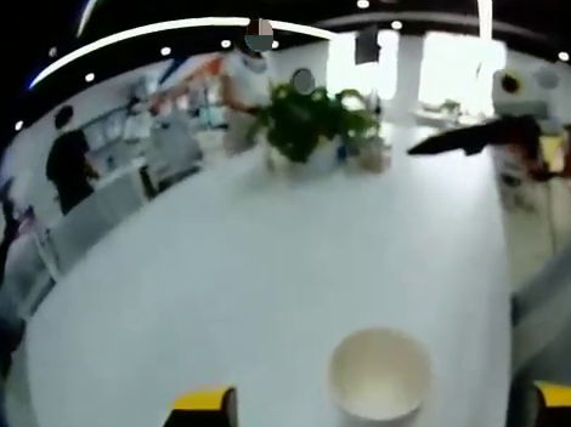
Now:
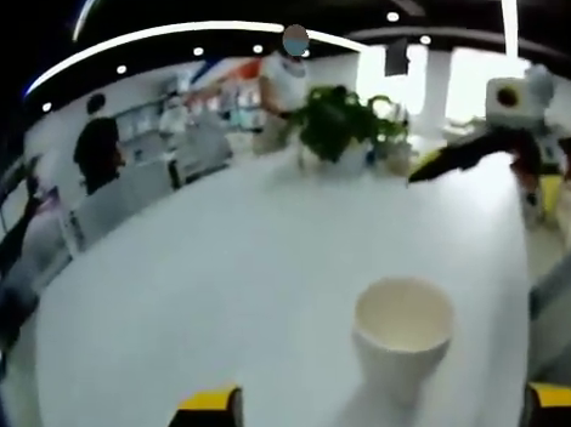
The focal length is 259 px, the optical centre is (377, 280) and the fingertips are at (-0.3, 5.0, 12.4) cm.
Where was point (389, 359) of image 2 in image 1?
[366, 421]
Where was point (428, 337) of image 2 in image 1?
[404, 401]
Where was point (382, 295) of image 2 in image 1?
[356, 347]
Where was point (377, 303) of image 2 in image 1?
[351, 360]
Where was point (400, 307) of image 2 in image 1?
[375, 360]
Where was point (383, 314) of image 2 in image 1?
[358, 370]
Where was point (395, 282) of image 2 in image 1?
[369, 332]
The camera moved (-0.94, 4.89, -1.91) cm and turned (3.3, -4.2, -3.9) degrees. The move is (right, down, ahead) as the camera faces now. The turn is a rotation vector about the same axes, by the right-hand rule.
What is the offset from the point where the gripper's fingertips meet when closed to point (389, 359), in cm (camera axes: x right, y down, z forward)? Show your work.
Match in image 1: (366, 421)
Lens distortion: too large to triangulate
Estimated depth ≈ 16.3 cm
Right of the camera ≈ 0.8 cm
Down from the camera ≈ 5.2 cm
From the fingertips = (right, down, depth) − fingertips = (0.8, 5.2, 16.3) − (-0.3, 5.0, 12.4) = (1.1, 0.2, 3.9) cm
Would closing now pinch that exact spot? no
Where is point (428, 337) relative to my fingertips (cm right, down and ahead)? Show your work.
Match in image 1: (404, 401)
Lens distortion: small
Without the rotation = (404, 401) rotated by (-3.3, 4.2, 3.9) degrees = (415, 423)
Shift in y = 423 − 337 = 86 px
Pixels from centre = 423 − 280 = 143 px
Depth = (focal length × move down − pixels from centre × move ahead) ÷ shift = (259 × 4.89 − 143 × (-1.91)) ÷ 86 = (1266.51 − (-273.13)) ÷ 86 = 1539.64 ÷ 86 = 17.9 cm
Right of the camera ≈ 3.6 cm
Down from the camera ≈ 4.1 cm
From the fingertips = (right, down, depth) − fingertips = (3.6, 4.1, 17.9) − (-0.3, 5.0, 12.4) = (3.9, -0.9, 5.5) cm
Would closing now pinch that exact spot? no
